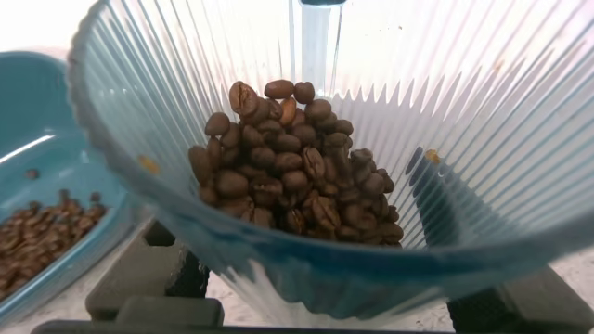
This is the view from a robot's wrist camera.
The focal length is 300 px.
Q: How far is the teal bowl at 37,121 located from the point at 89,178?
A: around 7.0 centimetres
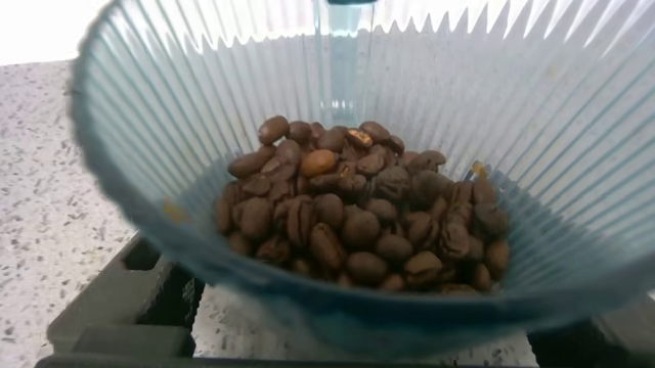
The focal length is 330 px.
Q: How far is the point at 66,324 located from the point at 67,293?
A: around 8.7 centimetres
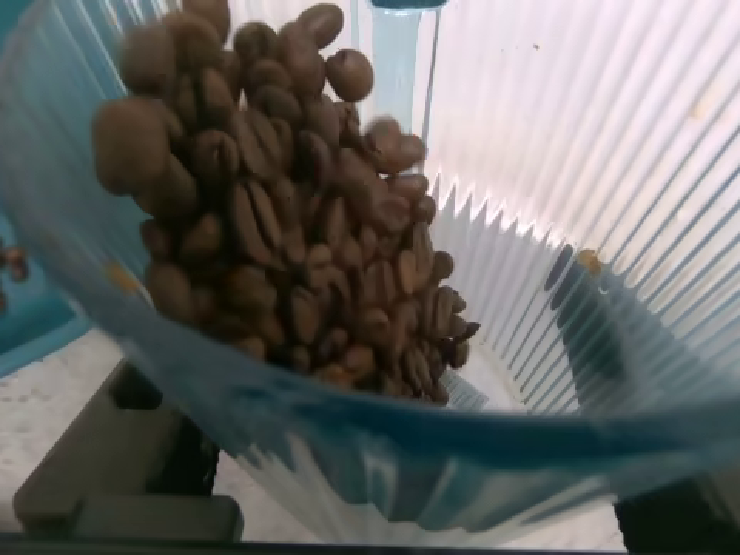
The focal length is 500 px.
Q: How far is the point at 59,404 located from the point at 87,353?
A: around 2.4 centimetres
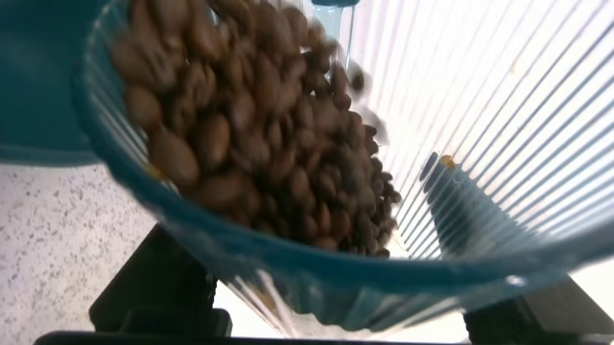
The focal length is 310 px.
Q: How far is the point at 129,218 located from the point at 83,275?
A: around 5.1 centimetres
